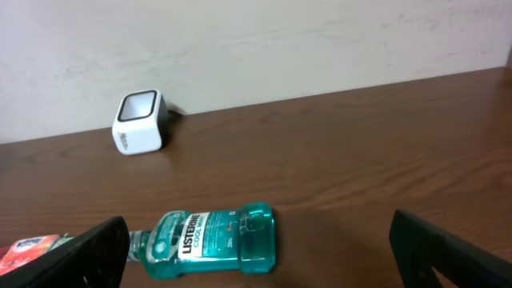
Which side of centre, left or right, is the only one the white cube-shaped scanner is absent from?
right
If the gripper needs to retreat from the white cube-shaped scanner, does it go left or right from the camera's viewpoint?
right
